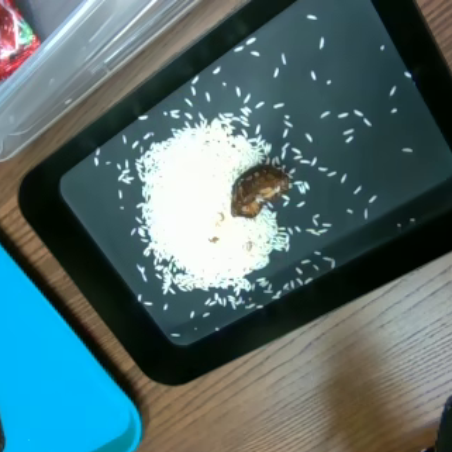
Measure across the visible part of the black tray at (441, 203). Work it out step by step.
Real size ≈ 27.9 cm
Opposite edges: (68, 272), (450, 75)
Size in pixels = √((450 − 68)² + (272 − 75)²) = 430 px
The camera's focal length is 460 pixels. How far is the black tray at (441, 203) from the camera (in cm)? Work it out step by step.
Depth = focal length × real size / size in pixels = 460 × 27.9 / 430 = 29.8 cm
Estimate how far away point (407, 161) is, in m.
0.299
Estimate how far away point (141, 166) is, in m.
0.328
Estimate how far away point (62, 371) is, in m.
0.402
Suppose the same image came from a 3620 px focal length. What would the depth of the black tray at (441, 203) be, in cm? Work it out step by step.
Depth = focal length × real size / size in pixels = 3620 × 27.9 / 430 = 234.9 cm
